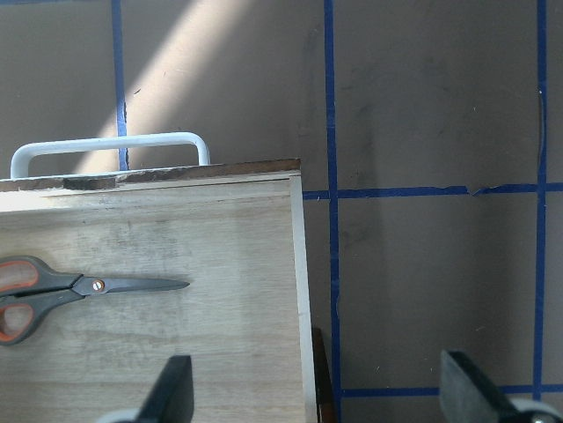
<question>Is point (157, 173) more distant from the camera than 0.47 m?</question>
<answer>nope</answer>
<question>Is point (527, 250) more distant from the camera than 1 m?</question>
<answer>nope</answer>
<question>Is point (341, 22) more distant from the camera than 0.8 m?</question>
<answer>nope</answer>
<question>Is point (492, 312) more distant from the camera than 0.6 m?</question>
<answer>nope</answer>
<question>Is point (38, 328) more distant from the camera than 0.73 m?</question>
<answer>nope</answer>
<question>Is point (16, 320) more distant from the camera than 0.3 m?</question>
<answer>yep</answer>
